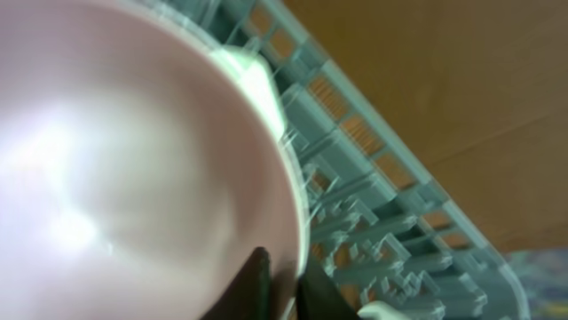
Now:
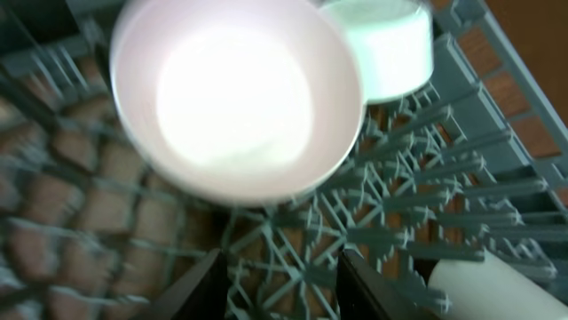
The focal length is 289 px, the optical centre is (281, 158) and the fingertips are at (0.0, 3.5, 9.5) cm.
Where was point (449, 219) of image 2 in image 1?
[344, 276]
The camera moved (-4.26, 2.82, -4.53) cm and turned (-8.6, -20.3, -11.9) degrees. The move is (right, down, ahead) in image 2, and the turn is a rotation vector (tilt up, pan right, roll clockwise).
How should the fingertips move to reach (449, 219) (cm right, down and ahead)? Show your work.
Match in image 1: (344, 276)
Lens distortion: small
With the camera's turn undone = (344, 276) rotated by (8.6, 20.3, 11.9) degrees = (432, 262)
Shift in y = 262 − 219 = 43 px
Pixels from centre = 262 − 158 = 104 px
Depth = (focal length × move down − pixels from centre × move ahead) / shift = (289 × 2.82 − 104 × (-4.53)) / 43 = (814.98 − (-471.12)) / 43 = 1286.1 / 43 = 29.9 cm
Right of the camera ≈ 17.5 cm
Down from the camera ≈ 6.3 cm
From the fingertips = (right, down, depth) − fingertips = (17.5, 6.3, 29.9) − (0.0, 3.5, 9.5) = (17.5, 2.8, 20.4) cm
Between the fingers? no
